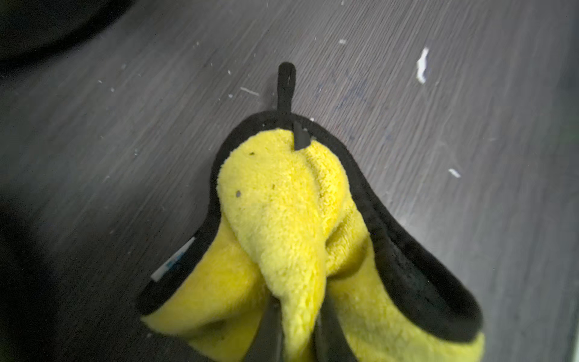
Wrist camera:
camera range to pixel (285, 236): 7.1 cm
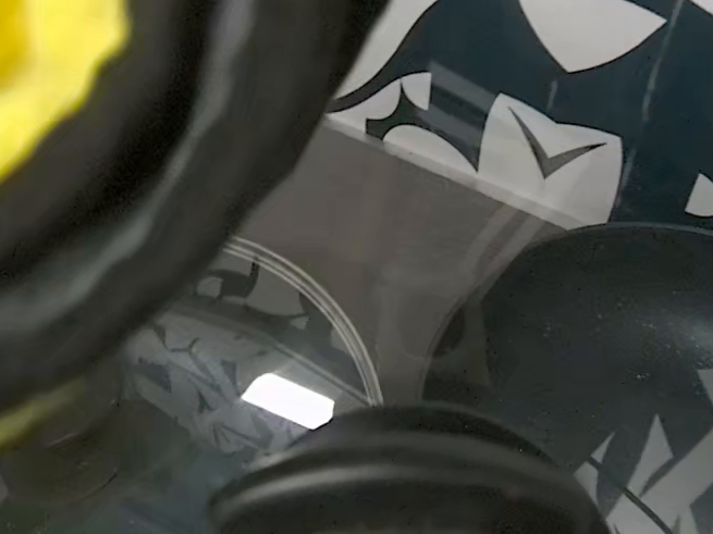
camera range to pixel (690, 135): 50.9 cm
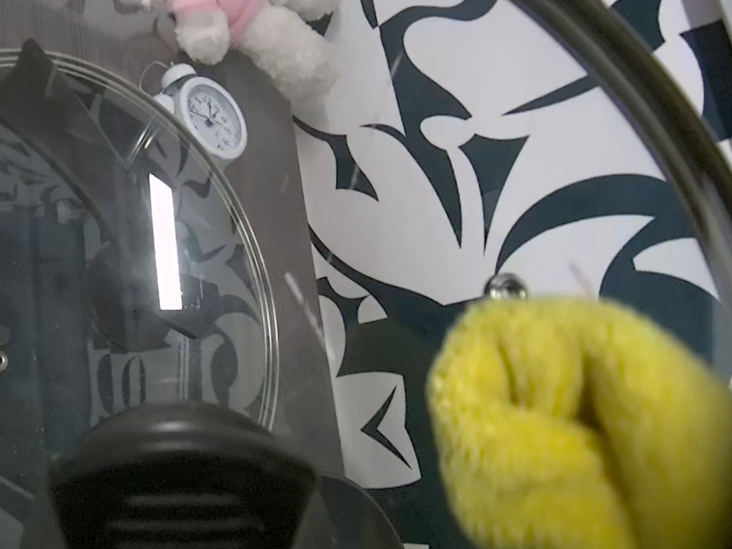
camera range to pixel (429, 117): 64.3 cm
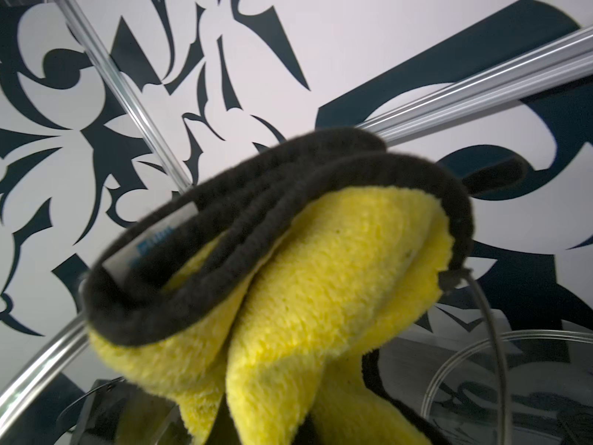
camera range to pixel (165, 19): 43.9 cm
